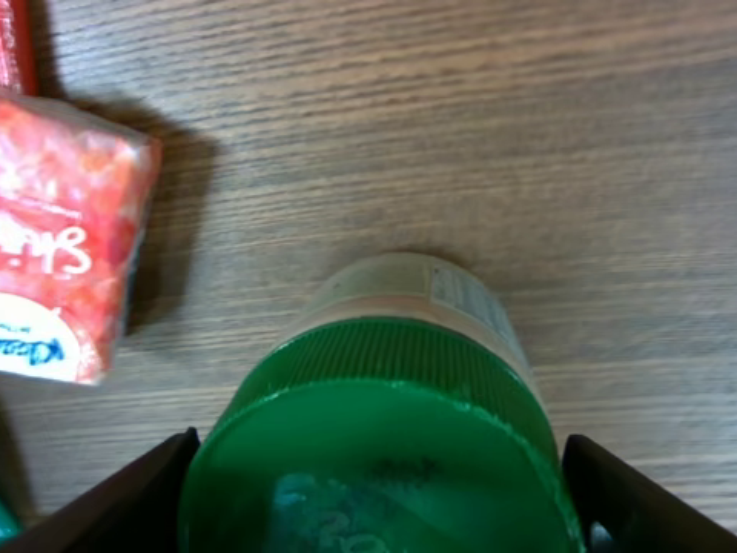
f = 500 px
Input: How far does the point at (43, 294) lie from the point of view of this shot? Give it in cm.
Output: About 13.5 centimetres.
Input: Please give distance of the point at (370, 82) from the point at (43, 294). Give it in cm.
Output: About 10.6 centimetres, straight-line.
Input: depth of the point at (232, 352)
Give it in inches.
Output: It's roughly 6.6 inches from the lens.
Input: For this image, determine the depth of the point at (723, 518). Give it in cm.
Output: Maybe 15.9 centimetres.
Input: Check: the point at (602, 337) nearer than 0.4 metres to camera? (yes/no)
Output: yes
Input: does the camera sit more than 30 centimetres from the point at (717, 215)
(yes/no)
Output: no
